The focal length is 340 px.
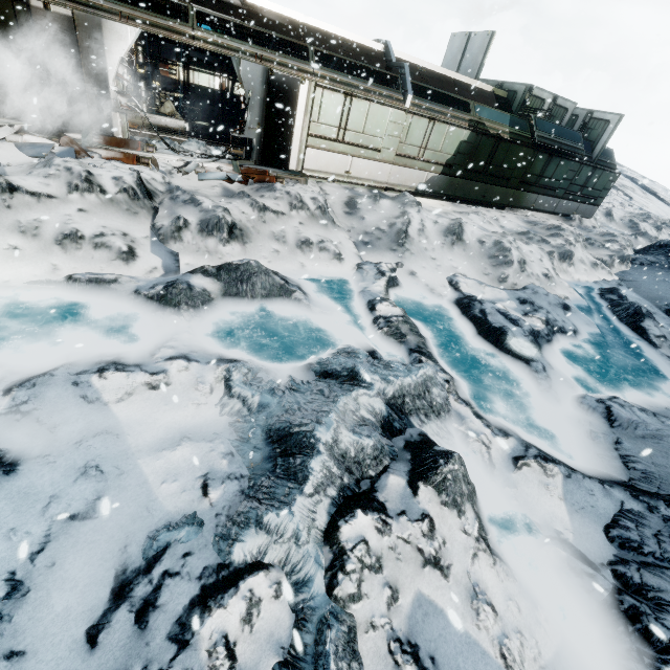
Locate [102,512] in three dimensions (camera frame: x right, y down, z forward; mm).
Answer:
(-2224, 1695, 3199)

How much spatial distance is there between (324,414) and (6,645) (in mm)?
3110

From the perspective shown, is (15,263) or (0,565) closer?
(0,565)

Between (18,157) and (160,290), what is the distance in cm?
565

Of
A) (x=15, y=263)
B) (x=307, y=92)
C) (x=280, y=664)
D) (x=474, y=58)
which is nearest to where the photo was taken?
(x=280, y=664)

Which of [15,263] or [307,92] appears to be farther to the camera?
[307,92]

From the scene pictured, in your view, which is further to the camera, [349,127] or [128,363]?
[349,127]

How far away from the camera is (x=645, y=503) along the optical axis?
15.0ft

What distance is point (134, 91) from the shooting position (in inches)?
612

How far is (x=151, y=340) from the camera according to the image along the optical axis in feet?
17.7

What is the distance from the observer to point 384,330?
6.86 metres

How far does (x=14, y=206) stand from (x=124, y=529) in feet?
21.4

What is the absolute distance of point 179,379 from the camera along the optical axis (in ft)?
15.2

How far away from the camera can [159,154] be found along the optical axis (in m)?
9.82

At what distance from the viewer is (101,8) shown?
8.44m

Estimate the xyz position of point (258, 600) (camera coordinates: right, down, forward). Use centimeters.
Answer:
(-62, 216, 272)

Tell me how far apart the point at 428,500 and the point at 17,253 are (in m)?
7.67

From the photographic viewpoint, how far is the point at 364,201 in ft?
37.8

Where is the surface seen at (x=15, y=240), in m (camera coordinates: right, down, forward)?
(-5.67, -1.68, 5.94)

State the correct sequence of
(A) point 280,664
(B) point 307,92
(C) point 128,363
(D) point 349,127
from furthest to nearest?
(D) point 349,127 > (B) point 307,92 > (C) point 128,363 > (A) point 280,664

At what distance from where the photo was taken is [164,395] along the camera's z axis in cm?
444

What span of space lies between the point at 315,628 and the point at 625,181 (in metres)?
55.0

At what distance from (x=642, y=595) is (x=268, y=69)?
538 inches
